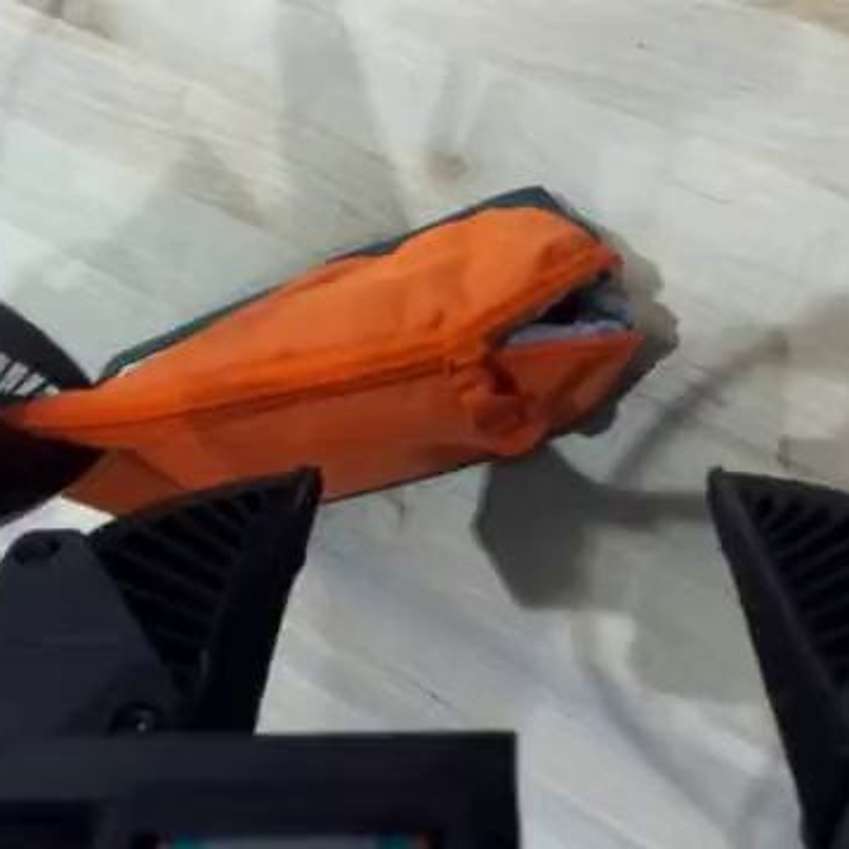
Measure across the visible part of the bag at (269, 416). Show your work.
Real span: about 19.4 cm
Opposite edges: (69, 494), (613, 285)
Apparent span = sqrt((613 - 69)^2 + (494 - 285)^2) = 583 px
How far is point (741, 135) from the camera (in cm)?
28.7
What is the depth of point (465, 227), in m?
0.270
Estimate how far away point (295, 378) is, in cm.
23.9
